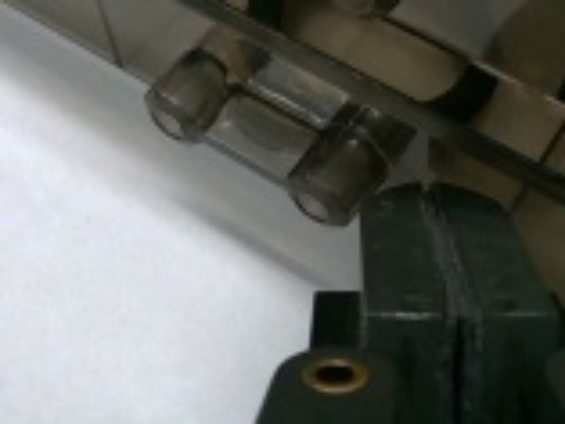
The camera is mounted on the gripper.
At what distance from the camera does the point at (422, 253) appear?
It's about 8.1 centimeters away.
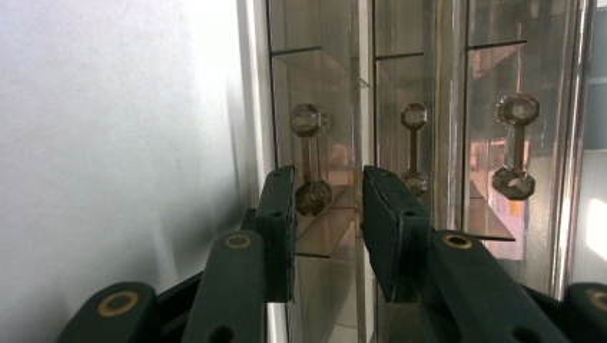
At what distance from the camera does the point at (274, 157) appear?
It's about 10.4 centimeters away.
